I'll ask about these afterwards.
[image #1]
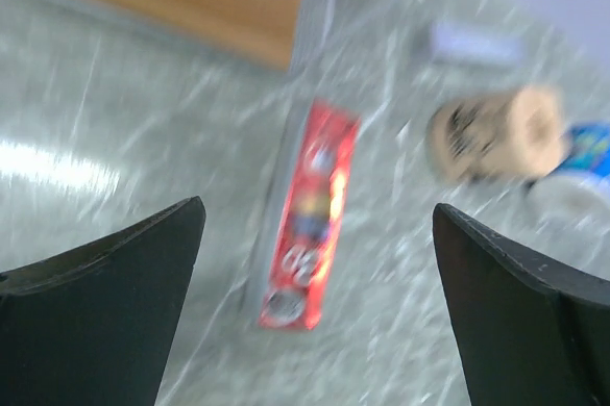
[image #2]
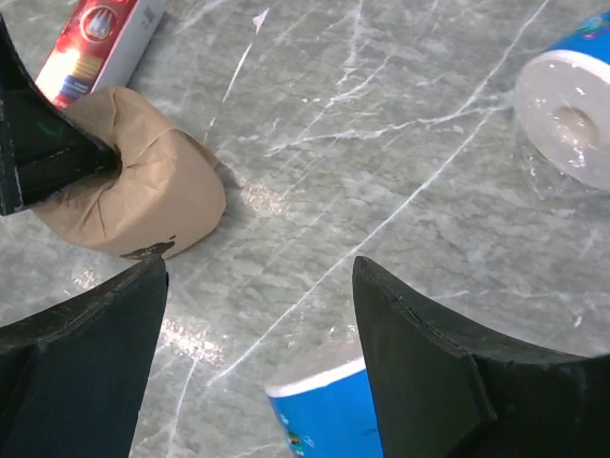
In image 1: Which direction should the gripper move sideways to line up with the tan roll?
Right
